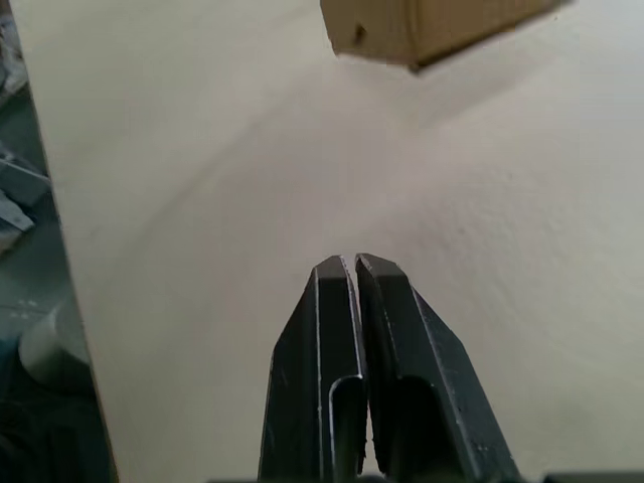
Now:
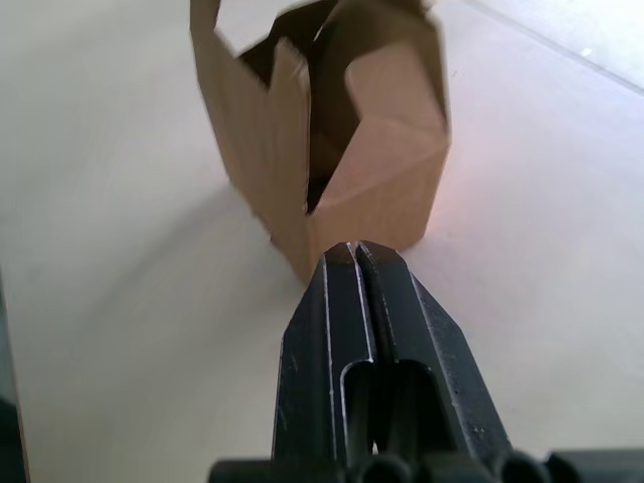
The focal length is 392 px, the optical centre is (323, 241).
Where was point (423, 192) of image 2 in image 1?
moved
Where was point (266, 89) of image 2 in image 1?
out of view
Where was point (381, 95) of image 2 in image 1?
out of view
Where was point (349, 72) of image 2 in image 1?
out of view
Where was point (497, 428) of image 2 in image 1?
on the gripper
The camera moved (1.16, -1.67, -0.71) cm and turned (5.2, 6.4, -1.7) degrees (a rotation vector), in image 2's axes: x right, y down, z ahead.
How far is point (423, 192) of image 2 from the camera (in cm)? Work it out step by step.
In image 1: it moved, so can't triangulate
Estimated depth ≈ 16.5 cm
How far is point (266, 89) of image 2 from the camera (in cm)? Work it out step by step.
In image 1: out of view, so can't triangulate
Estimated depth ≈ 12.3 cm
